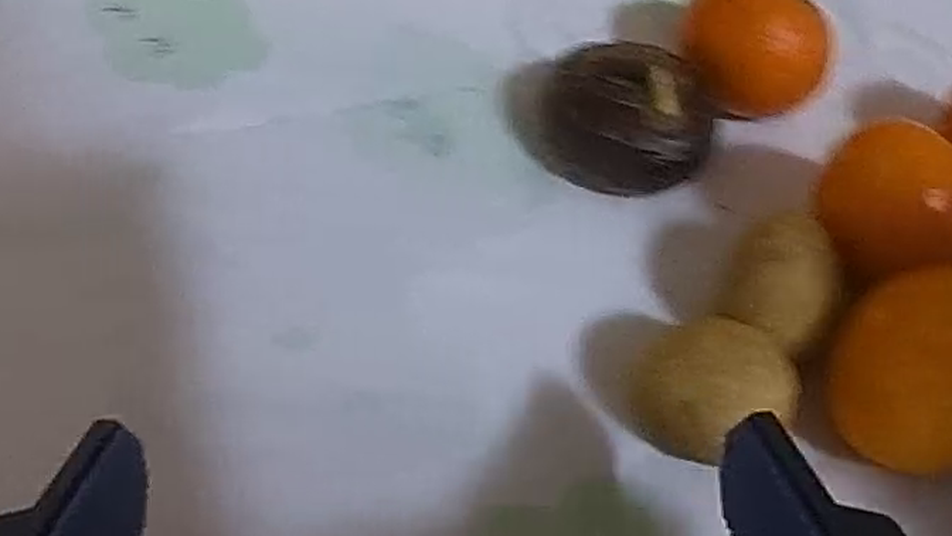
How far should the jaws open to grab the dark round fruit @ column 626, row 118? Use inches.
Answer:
1.5 in
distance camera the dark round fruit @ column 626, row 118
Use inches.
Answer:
7.1 in
